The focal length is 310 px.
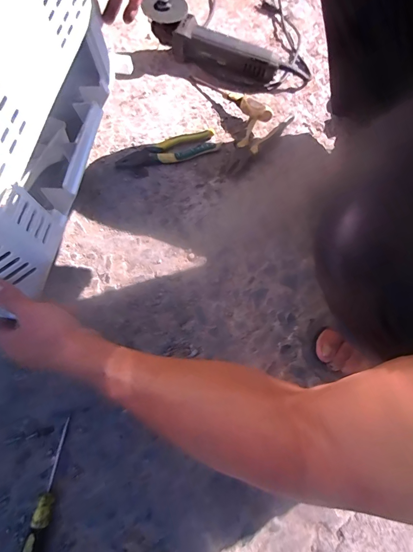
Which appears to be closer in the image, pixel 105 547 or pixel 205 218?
pixel 105 547

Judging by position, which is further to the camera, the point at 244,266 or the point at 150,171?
the point at 150,171

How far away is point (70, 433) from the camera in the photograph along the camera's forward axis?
1.441 feet

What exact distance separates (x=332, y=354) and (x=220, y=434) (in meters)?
0.273

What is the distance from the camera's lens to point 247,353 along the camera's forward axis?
484 mm

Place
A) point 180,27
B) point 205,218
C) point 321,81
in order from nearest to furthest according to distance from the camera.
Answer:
point 205,218
point 180,27
point 321,81

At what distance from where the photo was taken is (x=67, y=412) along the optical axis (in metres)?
0.446

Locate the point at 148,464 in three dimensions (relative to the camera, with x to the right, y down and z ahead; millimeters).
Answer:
(-76, 250, 428)

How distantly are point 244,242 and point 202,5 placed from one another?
65.0 cm

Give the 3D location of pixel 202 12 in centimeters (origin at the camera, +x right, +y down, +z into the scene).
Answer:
(-0.9, -64.4, 74.5)

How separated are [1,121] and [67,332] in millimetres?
217

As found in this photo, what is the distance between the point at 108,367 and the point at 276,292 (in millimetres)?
303

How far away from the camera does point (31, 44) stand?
337 millimetres

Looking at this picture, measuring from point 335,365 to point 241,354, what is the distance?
0.452 ft

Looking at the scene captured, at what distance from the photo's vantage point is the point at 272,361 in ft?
1.591

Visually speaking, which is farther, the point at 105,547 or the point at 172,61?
the point at 172,61

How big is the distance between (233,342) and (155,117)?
47.4 centimetres

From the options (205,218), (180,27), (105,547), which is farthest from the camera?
(180,27)

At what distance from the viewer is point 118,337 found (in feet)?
1.605

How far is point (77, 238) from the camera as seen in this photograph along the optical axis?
54.2 centimetres

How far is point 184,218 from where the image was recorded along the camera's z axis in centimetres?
55.8

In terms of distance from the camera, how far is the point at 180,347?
1.591ft

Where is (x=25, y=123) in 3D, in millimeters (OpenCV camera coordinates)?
(-188, -159, 327)
